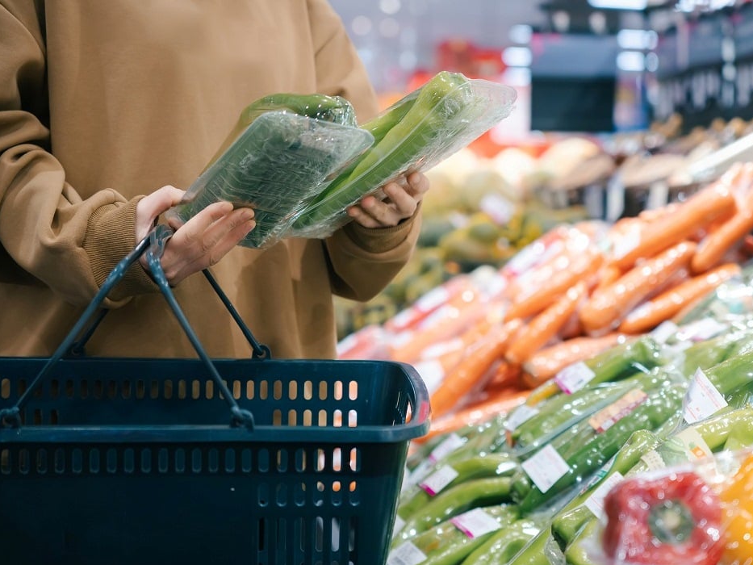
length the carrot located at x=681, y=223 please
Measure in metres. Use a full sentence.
The real-world length of the carrot located at x=681, y=223 comes to approximately 0.19 m.
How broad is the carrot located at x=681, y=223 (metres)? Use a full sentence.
Edge to edge, the carrot located at x=681, y=223 spans 0.04 m.
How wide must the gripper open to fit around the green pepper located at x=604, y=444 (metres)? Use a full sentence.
Side to side, the width of the green pepper located at x=604, y=444 is about 0.04 m.
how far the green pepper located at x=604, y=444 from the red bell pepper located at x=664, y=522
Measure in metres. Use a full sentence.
The green pepper located at x=604, y=444 and the red bell pepper located at x=664, y=522 are 0.41 m apart.
